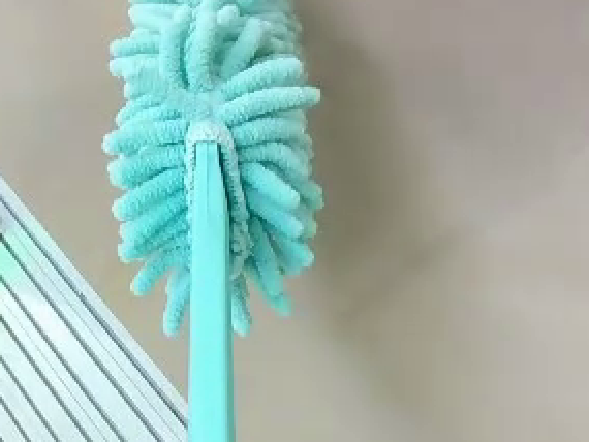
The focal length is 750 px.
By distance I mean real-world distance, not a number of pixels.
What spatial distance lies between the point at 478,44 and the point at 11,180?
0.375 meters

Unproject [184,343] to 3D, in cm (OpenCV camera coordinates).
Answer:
(-7.3, 8.2, 49.4)

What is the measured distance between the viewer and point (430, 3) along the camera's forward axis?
46.5cm

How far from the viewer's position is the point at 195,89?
0.215 meters

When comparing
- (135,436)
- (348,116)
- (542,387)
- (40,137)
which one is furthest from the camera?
(135,436)

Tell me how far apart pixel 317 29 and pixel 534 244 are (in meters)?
0.201

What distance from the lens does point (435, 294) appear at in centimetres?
42.6

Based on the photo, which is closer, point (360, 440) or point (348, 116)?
point (360, 440)

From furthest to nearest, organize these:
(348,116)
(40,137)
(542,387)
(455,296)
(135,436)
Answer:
(135,436) > (40,137) > (348,116) > (455,296) > (542,387)

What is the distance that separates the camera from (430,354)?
0.418 meters

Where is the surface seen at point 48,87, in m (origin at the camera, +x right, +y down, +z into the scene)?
(-0.198, -0.114, 0.586)

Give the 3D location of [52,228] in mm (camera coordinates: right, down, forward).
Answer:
(-183, 3, 549)

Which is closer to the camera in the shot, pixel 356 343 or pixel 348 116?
pixel 356 343

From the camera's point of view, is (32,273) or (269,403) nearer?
(269,403)

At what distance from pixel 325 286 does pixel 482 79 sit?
159mm

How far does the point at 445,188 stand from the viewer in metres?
0.437

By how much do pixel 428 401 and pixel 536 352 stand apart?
0.068 meters

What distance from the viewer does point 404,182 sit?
0.448 m

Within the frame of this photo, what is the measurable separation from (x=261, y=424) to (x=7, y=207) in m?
0.454

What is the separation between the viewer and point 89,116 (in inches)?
22.02

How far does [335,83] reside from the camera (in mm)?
480

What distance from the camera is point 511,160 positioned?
0.424 m
